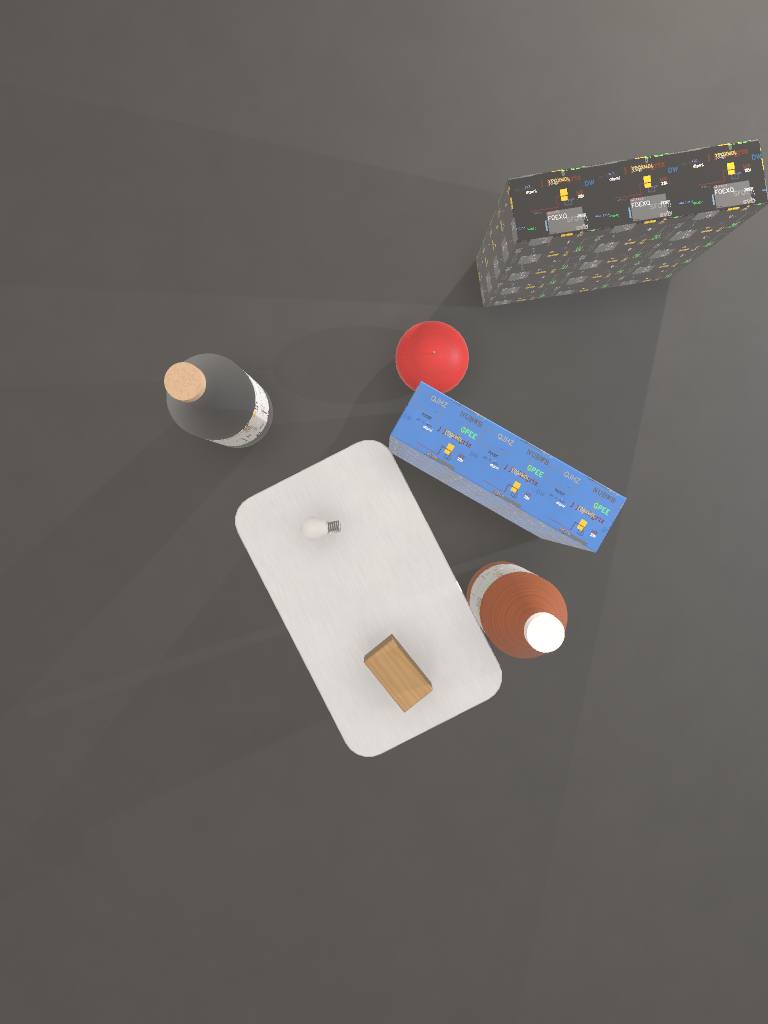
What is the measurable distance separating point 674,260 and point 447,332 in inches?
9.18

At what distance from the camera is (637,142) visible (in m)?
1.097

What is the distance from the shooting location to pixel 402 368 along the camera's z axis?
1048 millimetres

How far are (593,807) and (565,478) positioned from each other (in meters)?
0.463

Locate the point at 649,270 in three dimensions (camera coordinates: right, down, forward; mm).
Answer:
(270, -245, 1034)

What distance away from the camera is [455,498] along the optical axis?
3.619 ft

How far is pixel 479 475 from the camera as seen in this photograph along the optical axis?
81.5 cm

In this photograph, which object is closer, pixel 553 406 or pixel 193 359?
pixel 193 359

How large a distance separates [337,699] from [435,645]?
0.103m

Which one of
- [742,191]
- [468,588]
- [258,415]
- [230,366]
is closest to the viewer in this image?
[742,191]

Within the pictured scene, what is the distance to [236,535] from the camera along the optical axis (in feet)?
3.620

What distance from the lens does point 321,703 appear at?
1.106m

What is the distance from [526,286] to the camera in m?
1.016

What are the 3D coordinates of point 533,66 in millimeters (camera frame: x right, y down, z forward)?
(161, -480, 1096)

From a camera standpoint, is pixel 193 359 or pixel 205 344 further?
pixel 205 344

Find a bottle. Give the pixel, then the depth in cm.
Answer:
[517,609], 87.1 cm

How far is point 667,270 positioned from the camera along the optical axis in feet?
3.444

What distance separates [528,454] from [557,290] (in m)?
0.320
